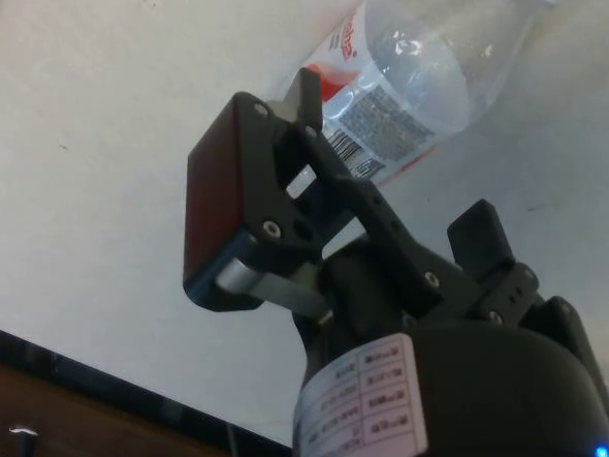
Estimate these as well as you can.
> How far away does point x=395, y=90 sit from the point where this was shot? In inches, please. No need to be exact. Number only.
10
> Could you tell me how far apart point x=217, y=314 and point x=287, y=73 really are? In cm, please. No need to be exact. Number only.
26
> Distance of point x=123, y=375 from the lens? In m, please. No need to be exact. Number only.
0.64
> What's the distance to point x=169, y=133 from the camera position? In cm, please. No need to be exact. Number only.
36
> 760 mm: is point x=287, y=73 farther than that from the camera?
no
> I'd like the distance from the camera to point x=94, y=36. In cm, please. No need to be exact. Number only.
32
